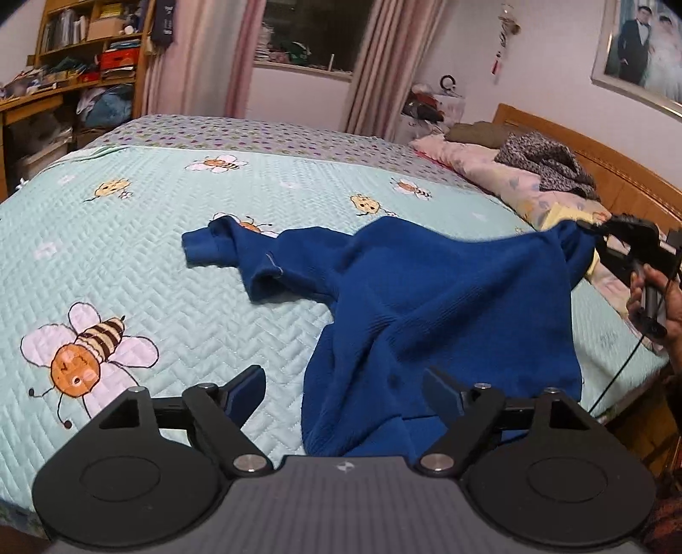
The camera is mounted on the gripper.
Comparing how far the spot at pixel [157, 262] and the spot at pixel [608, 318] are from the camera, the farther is the spot at pixel [608, 318].
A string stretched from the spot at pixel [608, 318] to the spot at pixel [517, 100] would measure 1.82 m.
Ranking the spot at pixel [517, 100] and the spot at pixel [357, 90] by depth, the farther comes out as the spot at pixel [357, 90].
